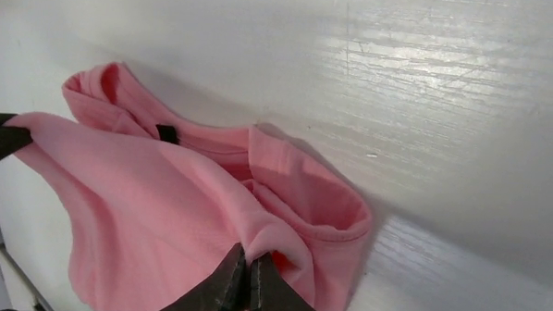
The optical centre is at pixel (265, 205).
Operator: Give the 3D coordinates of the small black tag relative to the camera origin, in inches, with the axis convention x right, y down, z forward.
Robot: (-2.4, -1.8, 8.8)
